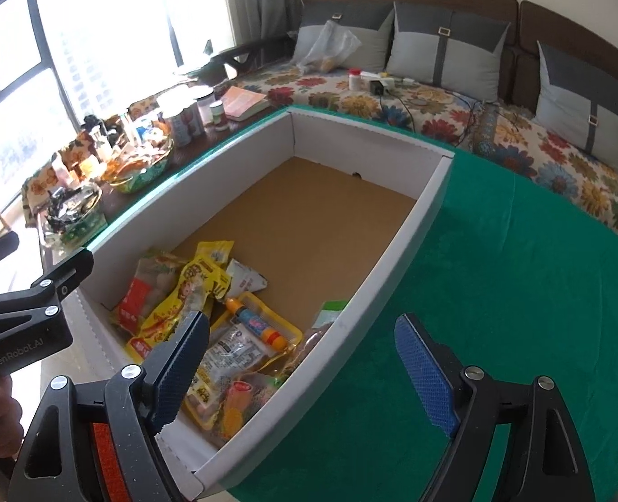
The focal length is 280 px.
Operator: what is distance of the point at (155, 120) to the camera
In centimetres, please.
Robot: 77.6 centimetres
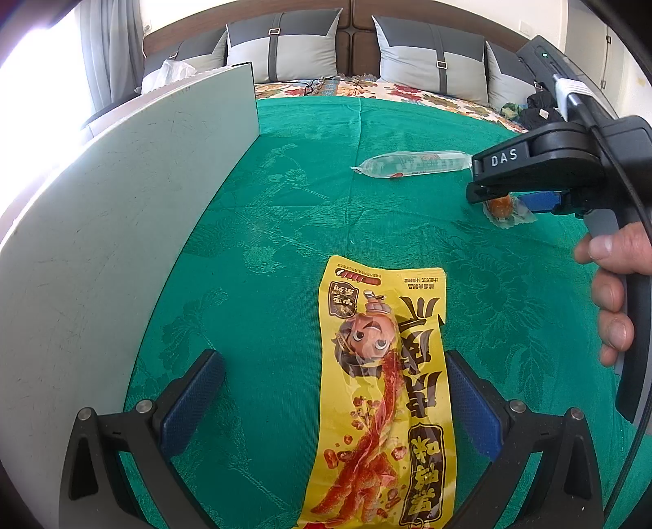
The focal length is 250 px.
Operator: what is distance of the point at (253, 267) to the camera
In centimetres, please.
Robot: 14.3 centimetres
